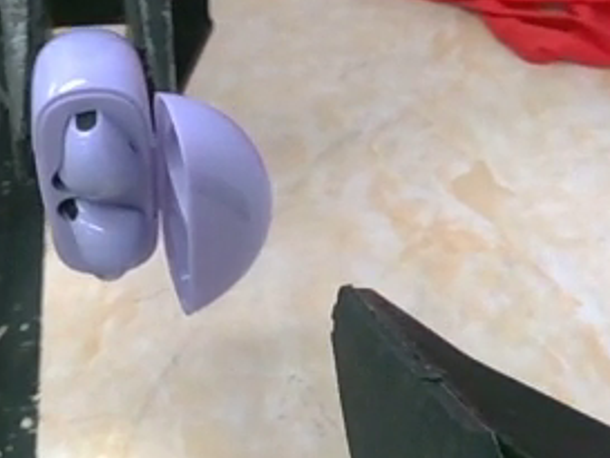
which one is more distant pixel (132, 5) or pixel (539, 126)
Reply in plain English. Pixel (539, 126) is more distant.
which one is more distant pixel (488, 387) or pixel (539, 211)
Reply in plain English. Pixel (539, 211) is more distant.
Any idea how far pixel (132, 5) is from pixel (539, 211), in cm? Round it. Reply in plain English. Around 35 centimeters, point to point.
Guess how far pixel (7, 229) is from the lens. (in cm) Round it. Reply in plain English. About 49 centimeters from the camera.
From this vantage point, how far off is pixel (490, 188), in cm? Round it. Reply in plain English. 49 centimeters from the camera.
